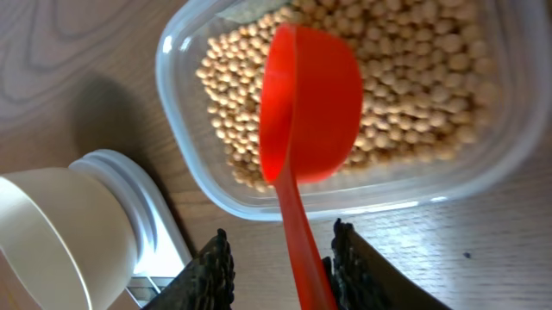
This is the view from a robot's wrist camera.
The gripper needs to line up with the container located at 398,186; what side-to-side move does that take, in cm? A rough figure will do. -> 5 cm to the right
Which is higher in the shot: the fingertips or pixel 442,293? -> The fingertips
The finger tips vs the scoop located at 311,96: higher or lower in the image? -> Lower
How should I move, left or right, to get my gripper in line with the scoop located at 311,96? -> Right
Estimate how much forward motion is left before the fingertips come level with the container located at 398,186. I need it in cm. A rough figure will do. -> 3 cm
